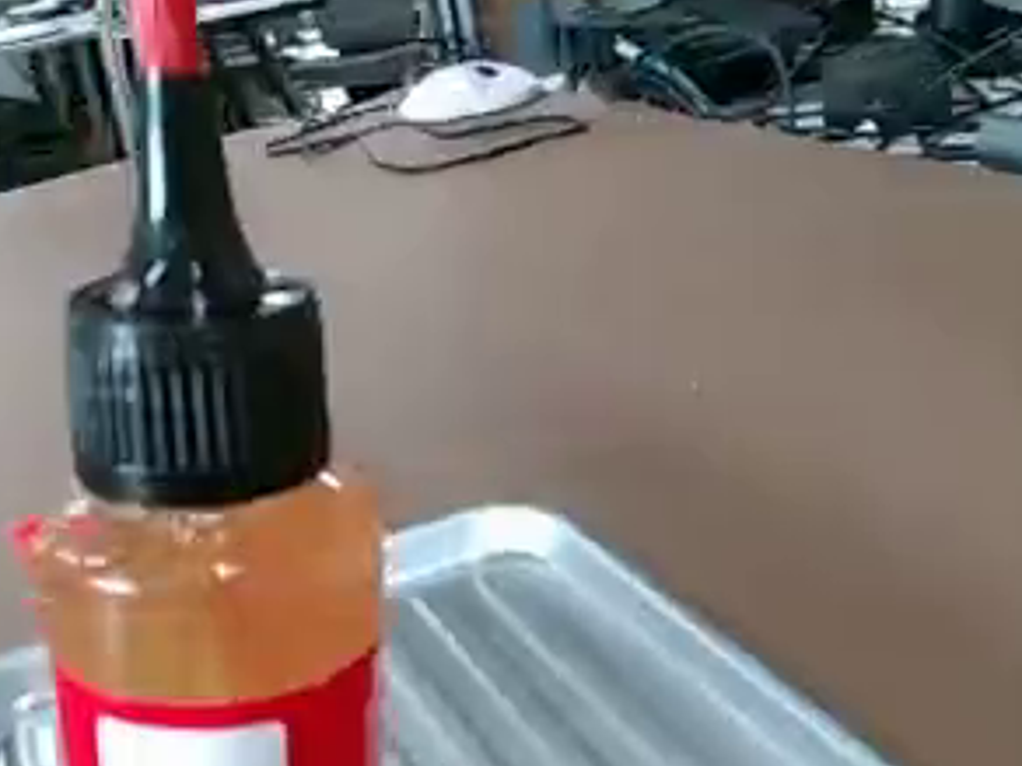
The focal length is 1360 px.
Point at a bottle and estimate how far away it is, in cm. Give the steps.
Pixel: (208, 585)
Endpoints: (40, 607), (380, 605)
Size in the image = √((380 − 40)² + (607 − 605)²) = 340 px
Real size ≈ 2.9 cm
Depth = focal length × real size / size in the image = 1360 × 2.9 / 340 = 11.6 cm
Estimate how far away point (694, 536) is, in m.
0.43
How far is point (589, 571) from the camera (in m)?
0.40
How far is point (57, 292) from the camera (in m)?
0.90
